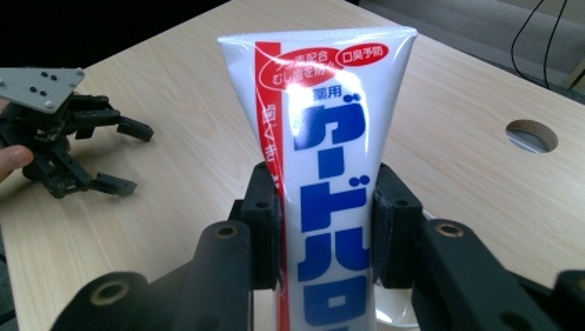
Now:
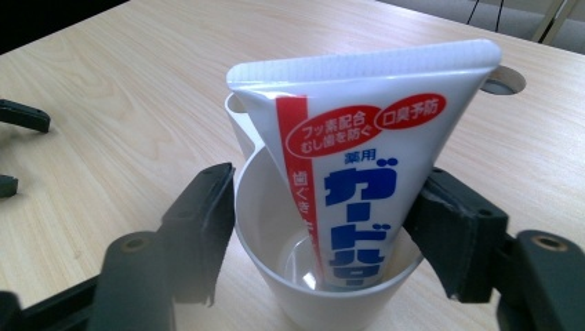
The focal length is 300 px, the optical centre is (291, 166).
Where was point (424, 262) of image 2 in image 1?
hidden
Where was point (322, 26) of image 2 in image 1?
hidden
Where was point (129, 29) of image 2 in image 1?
[205, 45]
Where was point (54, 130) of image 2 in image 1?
[153, 140]
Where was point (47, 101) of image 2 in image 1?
[145, 112]
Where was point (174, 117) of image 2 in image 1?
[251, 140]
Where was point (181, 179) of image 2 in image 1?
hidden
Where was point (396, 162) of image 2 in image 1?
moved
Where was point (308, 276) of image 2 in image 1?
hidden
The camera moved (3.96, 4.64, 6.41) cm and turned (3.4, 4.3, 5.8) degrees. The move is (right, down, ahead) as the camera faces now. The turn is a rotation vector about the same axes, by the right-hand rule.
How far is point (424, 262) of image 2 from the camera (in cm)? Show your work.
Same point in image 1: hidden, so can't triangulate
Depth ≈ 18.8 cm
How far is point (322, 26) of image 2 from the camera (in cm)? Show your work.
Same point in image 1: hidden, so can't triangulate
Depth ≈ 39.0 cm
